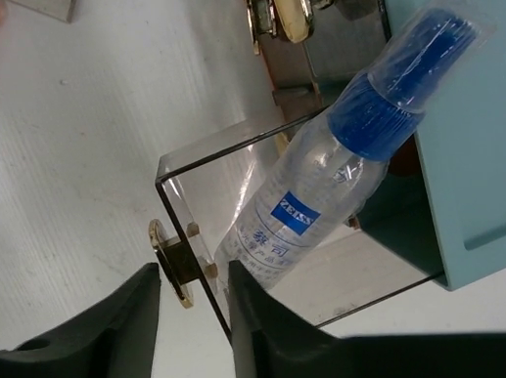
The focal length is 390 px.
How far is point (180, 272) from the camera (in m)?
0.148
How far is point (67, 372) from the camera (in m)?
0.047
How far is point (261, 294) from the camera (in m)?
0.107
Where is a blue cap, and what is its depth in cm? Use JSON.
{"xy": [376, 113], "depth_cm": 10.4}
